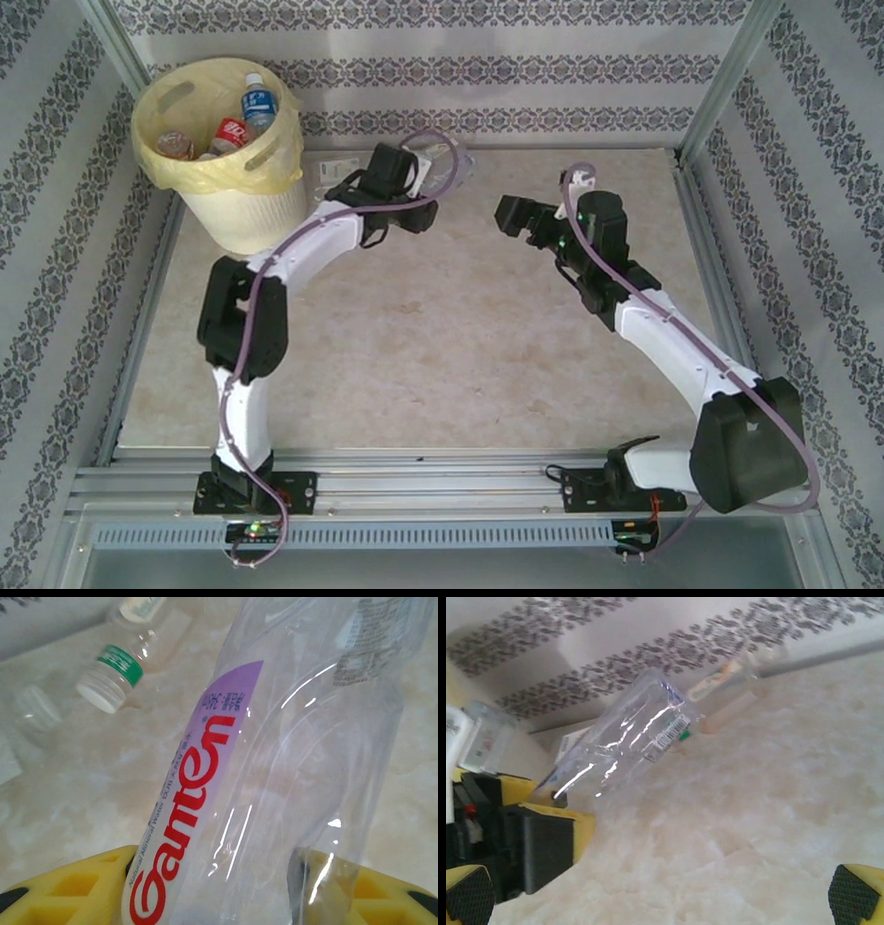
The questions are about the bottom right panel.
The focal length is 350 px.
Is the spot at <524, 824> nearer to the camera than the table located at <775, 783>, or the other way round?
spot at <524, 824>
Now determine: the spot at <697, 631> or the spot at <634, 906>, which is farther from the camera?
spot at <697, 631>
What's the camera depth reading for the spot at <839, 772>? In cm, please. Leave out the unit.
35.0
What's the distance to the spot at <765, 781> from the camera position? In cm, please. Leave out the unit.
39.1
